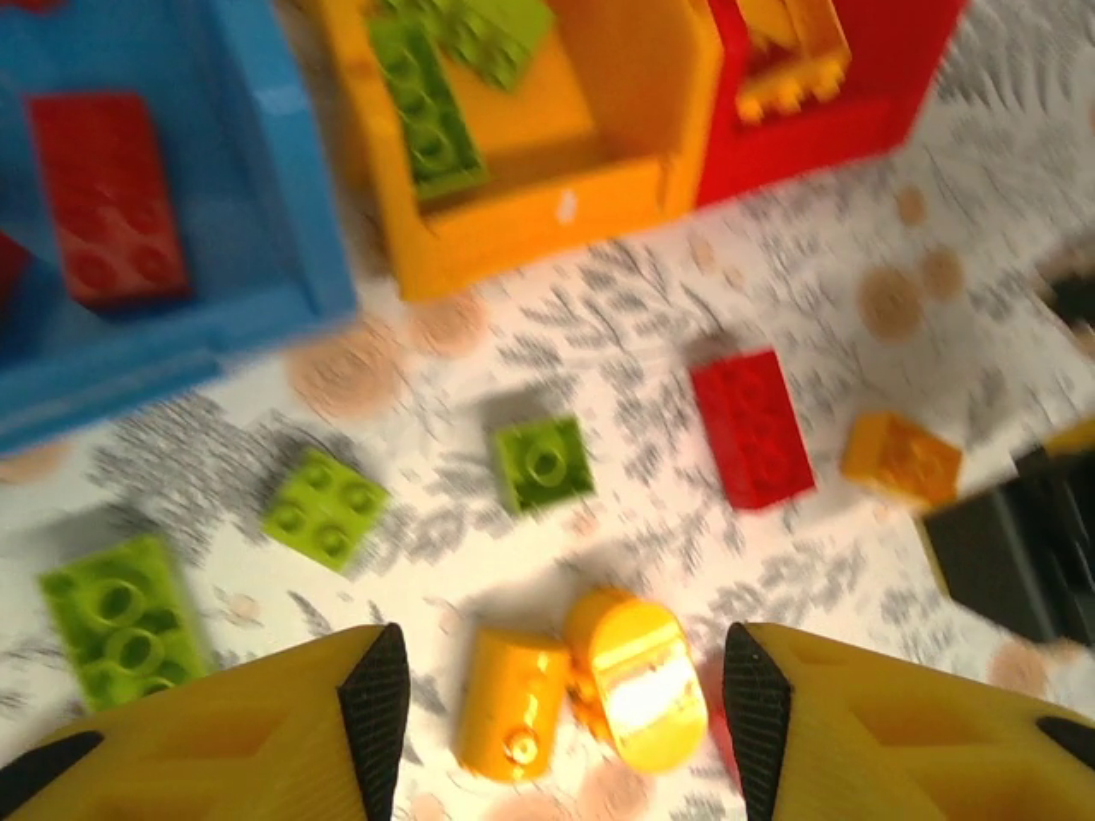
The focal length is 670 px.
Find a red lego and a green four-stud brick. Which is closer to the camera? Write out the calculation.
Red lego: at (743, 397), depth ≈ 27.7 cm
Green four-stud brick: at (541, 454), depth ≈ 24.7 cm
Compare the depths: 24.7 < 27.7
Closer to the camera: green four-stud brick
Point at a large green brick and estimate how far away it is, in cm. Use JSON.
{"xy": [120, 606], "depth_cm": 20.1}
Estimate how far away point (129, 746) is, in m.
0.061
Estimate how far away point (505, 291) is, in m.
0.268
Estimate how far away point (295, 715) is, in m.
0.067
